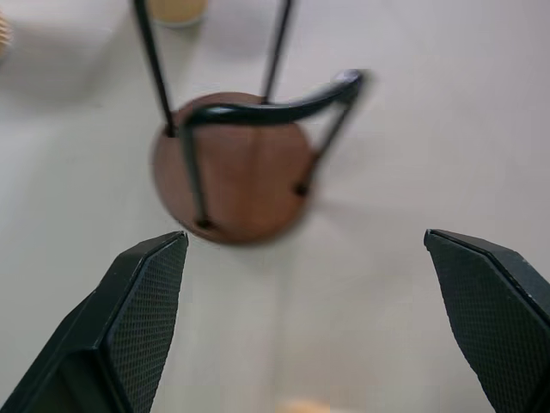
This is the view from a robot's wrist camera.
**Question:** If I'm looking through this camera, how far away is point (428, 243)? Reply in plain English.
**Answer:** 3.9 inches.

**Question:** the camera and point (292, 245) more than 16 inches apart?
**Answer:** No.

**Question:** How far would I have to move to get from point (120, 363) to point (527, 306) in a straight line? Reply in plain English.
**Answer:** roughly 2.9 inches

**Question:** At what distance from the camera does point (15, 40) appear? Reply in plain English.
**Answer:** Maybe 9.2 inches.

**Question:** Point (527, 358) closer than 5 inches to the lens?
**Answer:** Yes.

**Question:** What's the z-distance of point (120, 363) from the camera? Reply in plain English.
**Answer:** The depth is 2.3 inches.

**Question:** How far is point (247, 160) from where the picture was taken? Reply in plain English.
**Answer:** Approximately 8.9 inches.

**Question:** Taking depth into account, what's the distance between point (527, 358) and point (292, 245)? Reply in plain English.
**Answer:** Straight line: 6.3 inches.

